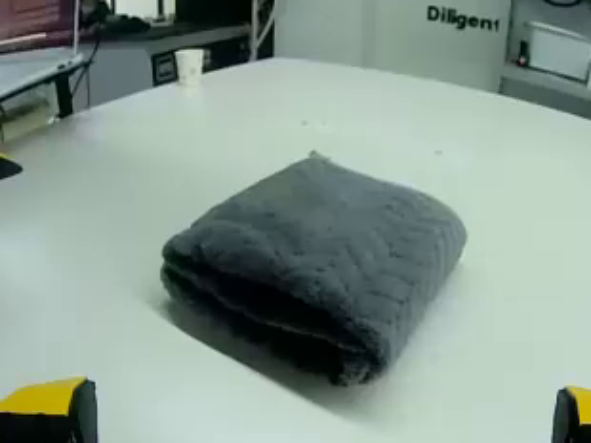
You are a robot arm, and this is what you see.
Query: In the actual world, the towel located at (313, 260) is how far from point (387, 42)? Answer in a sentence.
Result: From the towel located at (313, 260) to point (387, 42) it is 2.810 m.
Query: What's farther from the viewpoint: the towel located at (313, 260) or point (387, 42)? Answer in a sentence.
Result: Depth comparison of the towel located at (313, 260) and point (387, 42): the farther is point (387, 42).
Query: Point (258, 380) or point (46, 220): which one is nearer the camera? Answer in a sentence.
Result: Of point (258, 380) and point (46, 220), nearest the camera position is point (258, 380).
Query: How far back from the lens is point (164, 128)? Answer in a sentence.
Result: The depth of point (164, 128) is 0.664 m.
